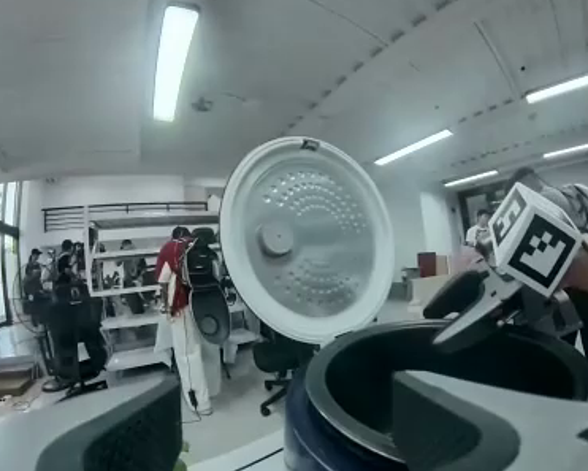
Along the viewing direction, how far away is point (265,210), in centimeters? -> 27.5 centimeters
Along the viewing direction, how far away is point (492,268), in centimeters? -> 22.4 centimeters
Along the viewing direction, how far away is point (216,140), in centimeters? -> 316.8 centimeters
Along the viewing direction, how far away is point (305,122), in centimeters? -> 306.3 centimeters
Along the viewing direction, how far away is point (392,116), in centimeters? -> 303.9 centimeters
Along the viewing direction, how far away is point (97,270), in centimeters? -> 233.4 centimeters
